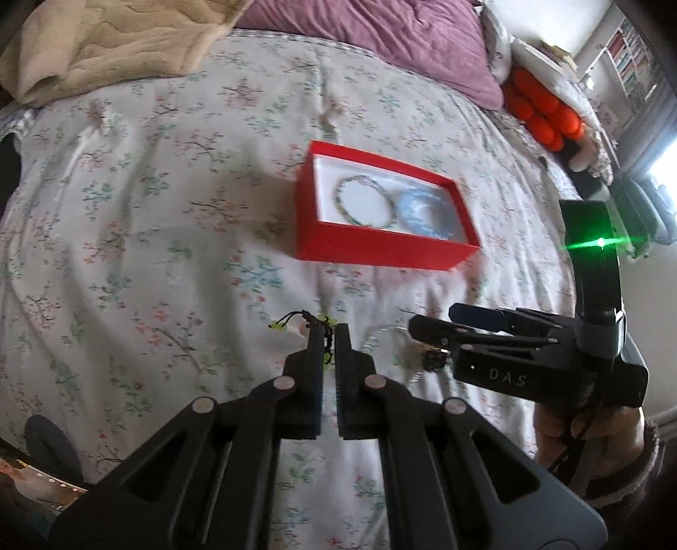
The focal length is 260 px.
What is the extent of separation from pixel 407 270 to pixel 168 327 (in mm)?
225

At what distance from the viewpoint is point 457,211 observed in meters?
0.267

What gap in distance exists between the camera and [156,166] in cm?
21.7

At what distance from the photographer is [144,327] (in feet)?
0.523

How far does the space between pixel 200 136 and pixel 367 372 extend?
0.284 meters

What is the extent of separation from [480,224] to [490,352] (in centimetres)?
29.0

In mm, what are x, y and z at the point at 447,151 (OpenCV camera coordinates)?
(207, -199, 384)

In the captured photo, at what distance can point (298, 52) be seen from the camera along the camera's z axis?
31.8cm

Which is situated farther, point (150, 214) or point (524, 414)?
point (524, 414)

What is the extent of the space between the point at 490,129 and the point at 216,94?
564mm

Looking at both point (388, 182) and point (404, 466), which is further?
point (388, 182)

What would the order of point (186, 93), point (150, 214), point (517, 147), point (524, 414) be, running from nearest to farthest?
1. point (150, 214)
2. point (524, 414)
3. point (186, 93)
4. point (517, 147)

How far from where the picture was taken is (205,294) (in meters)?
0.184

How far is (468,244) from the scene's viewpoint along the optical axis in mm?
250

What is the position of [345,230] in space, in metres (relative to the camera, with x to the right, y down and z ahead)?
(0.013, -0.026, 0.187)

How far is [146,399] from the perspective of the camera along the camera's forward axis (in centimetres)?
13.8

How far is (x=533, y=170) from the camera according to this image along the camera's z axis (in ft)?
1.517
